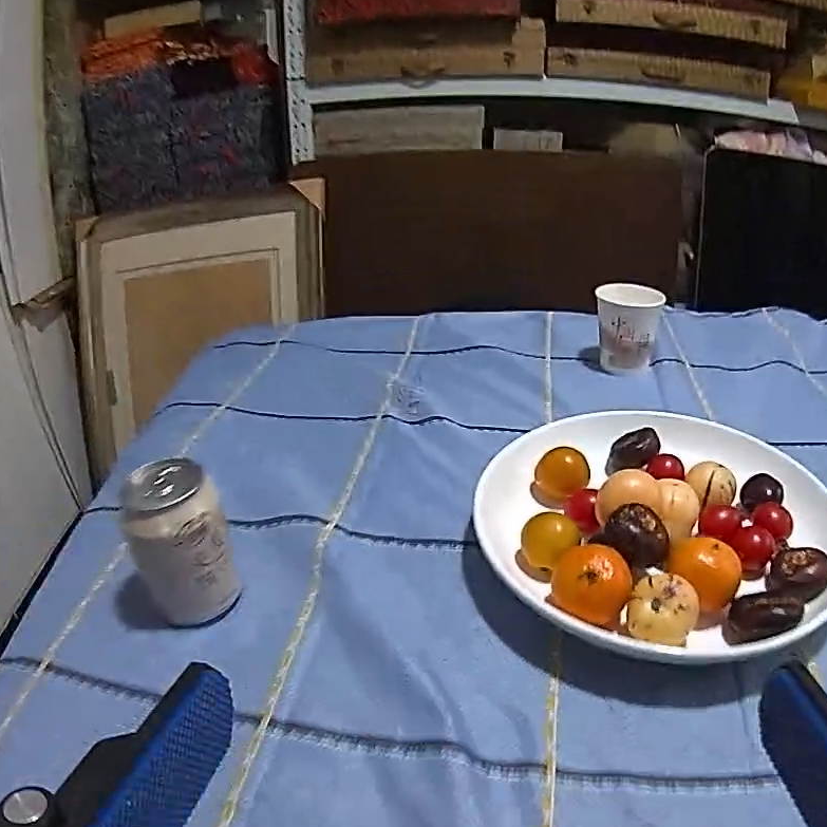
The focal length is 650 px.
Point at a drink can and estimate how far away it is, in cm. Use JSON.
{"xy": [172, 511], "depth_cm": 33.4}
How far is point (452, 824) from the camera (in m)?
0.270
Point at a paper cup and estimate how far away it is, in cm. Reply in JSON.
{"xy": [630, 311], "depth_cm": 62.2}
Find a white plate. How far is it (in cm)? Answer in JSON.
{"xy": [506, 502], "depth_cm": 44.5}
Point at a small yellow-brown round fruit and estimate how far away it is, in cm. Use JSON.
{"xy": [664, 602], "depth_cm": 33.1}
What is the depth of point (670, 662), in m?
0.331
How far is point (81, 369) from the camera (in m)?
1.427
